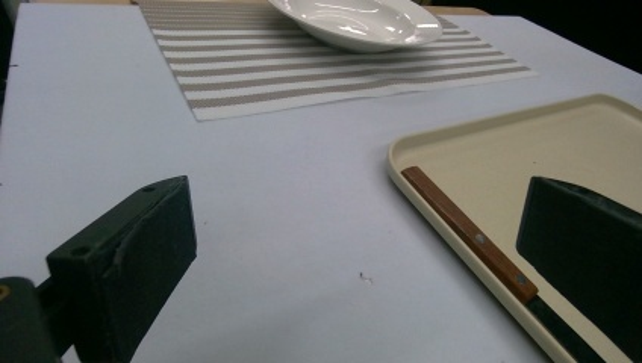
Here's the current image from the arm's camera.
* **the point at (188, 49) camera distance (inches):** 12
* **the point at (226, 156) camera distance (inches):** 8
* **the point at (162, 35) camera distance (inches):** 12
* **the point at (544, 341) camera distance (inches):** 6
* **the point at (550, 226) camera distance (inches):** 3
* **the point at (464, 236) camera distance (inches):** 7
